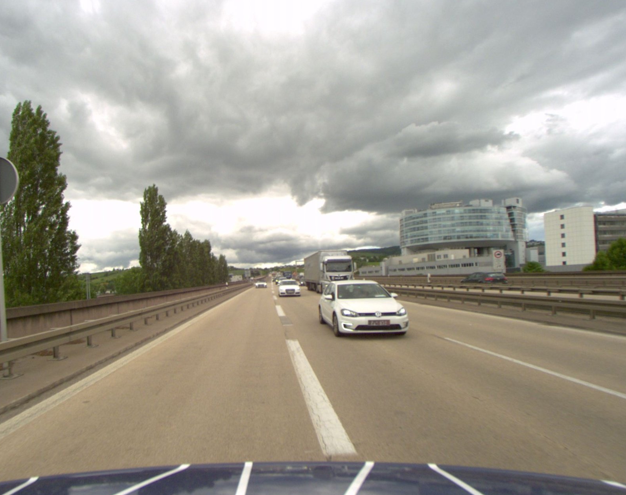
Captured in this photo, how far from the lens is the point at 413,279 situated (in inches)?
2437

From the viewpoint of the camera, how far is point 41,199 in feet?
75.3

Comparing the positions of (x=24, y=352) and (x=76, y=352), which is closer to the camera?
(x=24, y=352)

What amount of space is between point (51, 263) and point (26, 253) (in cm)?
186

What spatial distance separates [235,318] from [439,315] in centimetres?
861

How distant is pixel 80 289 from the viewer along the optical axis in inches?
966

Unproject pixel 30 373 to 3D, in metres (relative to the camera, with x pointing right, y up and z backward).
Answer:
(-5.17, -2.28, -5.59)

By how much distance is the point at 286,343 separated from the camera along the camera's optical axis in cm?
954

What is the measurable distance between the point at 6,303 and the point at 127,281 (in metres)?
38.8

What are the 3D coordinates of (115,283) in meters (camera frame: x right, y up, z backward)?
(-35.46, -6.19, -58.71)

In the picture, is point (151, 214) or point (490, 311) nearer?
point (490, 311)

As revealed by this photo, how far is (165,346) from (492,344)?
8100 mm

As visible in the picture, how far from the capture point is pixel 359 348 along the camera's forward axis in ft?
29.0

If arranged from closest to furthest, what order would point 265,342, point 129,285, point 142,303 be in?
point 265,342
point 142,303
point 129,285

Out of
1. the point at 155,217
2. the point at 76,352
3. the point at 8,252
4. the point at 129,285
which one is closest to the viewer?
the point at 76,352

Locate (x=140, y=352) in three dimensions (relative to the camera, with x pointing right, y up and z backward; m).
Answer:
(-4.17, -2.51, -7.87)

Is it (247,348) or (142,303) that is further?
(142,303)

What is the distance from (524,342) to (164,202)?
171ft

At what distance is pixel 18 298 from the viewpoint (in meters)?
20.2

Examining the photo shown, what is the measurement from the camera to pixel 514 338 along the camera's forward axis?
10.3 metres

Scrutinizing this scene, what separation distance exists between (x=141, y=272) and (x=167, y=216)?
521 inches

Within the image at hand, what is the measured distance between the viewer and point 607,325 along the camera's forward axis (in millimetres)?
11376

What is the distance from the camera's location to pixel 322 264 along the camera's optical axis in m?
32.3
